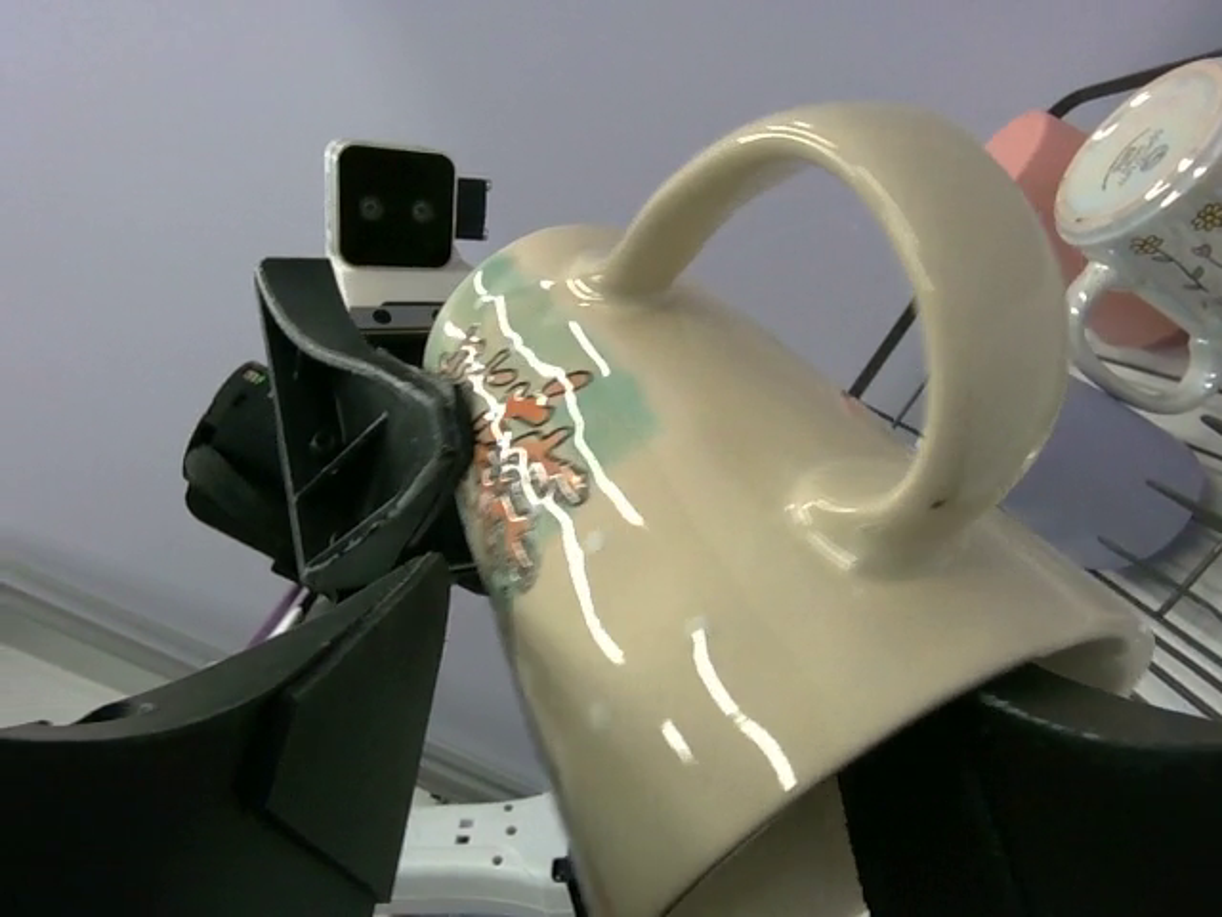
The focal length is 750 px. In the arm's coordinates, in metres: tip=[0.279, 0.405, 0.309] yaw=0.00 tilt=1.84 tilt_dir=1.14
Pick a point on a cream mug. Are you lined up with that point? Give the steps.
Cream mug: pixel (764, 631)
Spot straight below the gripper: (619, 560)
Offset right in the image ≈ 0.026 m
Offset up in the image ≈ -0.054 m
Image right, in the arm's axes = (cos(yaw), sin(yaw)) = (cos(0.00), sin(0.00)) = (1.000, 0.000)
Image up, in the arm's axes = (-sin(yaw), cos(yaw)) = (0.000, 1.000)
Move = offset right × image right + offset up × image up = 0.026 × (1.000, 0.000) + (-0.054) × (0.000, 1.000) = (0.026, -0.054) m
Target = tip + move = (0.279, 0.405) + (0.026, -0.054) = (0.305, 0.351) m
Length of the move = √(0.026² + (-0.054)²) = 0.060 m
Lined up (within 0.02 m)? 0.060 ≥ 0.02, so no
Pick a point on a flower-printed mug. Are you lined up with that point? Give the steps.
Flower-printed mug: pixel (1156, 172)
Spot straight below the gripper: (619, 560)
Offset right in the image ≈ 0.177 m
Offset up in the image ≈ 0.186 m
Image right, in the arm's axes = (cos(yaw), sin(yaw)) = (cos(0.00), sin(0.00)) = (1.000, 0.000)
Image up, in the arm's axes = (-sin(yaw), cos(yaw)) = (0.000, 1.000)
Move = offset right × image right + offset up × image up = 0.177 × (1.000, 0.000) + 0.186 × (0.000, 1.000) = (0.177, 0.186) m
Target = tip + move = (0.279, 0.405) + (0.177, 0.186) = (0.456, 0.591) m
Length of the move = √(0.177² + 0.186²) = 0.257 m
Lined up (within 0.02 m)? 0.257 ≥ 0.02, so no
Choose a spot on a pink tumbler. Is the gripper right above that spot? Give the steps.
Pink tumbler: pixel (1041, 153)
Spot straight below the gripper: (619, 560)
Offset right in the image ≈ 0.182 m
Offset up in the image ≈ 0.268 m
Image right, in the arm's axes = (cos(yaw), sin(yaw)) = (cos(0.00), sin(0.00)) = (1.000, 0.000)
Image up, in the arm's axes = (-sin(yaw), cos(yaw)) = (0.000, 1.000)
Move = offset right × image right + offset up × image up = 0.182 × (1.000, 0.000) + 0.268 × (0.000, 1.000) = (0.182, 0.268) m
Target = tip + move = (0.279, 0.405) + (0.182, 0.268) = (0.461, 0.673) m
Length of the move = √(0.182² + 0.268²) = 0.324 m
Lined up (within 0.02 m)? 0.324 ≥ 0.02, so no
